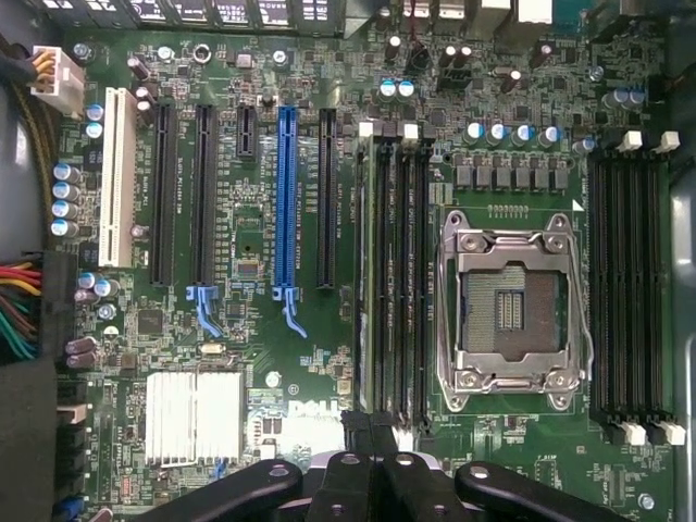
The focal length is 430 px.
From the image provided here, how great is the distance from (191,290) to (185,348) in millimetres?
34

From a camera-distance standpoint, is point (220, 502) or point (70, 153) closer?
point (220, 502)

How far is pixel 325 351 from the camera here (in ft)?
0.72

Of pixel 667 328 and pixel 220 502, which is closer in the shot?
pixel 220 502

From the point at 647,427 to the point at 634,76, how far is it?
0.617 feet

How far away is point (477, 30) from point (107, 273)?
22.8 cm

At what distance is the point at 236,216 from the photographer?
0.719 feet

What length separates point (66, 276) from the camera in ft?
0.67

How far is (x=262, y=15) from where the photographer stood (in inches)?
8.30

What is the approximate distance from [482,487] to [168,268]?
17.8cm

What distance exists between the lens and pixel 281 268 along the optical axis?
0.693 feet

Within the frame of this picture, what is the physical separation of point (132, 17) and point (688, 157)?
296 millimetres

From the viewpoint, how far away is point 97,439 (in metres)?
0.21

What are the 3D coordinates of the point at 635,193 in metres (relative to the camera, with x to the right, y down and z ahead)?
(0.154, -0.039, 0.227)

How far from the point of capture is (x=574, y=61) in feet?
0.76

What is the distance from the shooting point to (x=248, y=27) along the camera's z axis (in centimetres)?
22.1

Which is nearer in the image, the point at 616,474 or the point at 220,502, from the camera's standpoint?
the point at 220,502

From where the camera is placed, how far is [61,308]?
7.78 inches

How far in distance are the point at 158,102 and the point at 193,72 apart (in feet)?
0.09

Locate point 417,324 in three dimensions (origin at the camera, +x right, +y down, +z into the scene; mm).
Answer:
(36, 30, 219)

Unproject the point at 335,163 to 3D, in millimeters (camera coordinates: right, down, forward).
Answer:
(-6, -53, 220)
